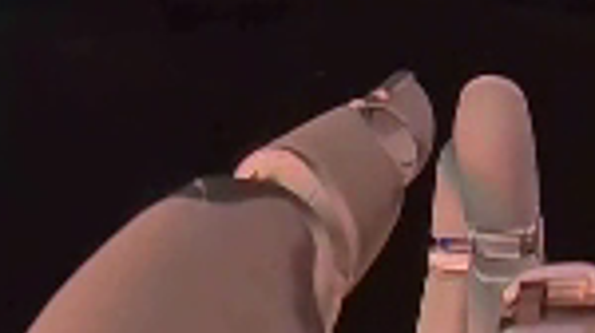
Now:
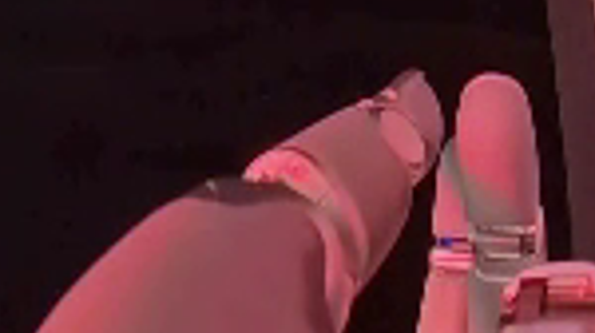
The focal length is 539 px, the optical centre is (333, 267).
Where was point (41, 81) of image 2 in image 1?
[95, 49]
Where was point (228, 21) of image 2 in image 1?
out of view
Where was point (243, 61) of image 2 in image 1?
[301, 36]
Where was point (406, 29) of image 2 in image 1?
[465, 9]
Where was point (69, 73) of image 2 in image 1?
[124, 42]
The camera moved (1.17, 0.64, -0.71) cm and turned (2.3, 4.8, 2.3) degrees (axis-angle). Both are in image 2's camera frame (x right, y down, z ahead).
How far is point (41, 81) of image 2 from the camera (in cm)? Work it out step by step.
Same point in image 1: (95, 49)
Lens distortion: too large to triangulate
Estimated depth ≈ 70.8 cm
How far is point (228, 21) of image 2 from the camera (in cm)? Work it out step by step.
Same point in image 1: out of view, so can't triangulate
Estimated depth ≈ 70.4 cm
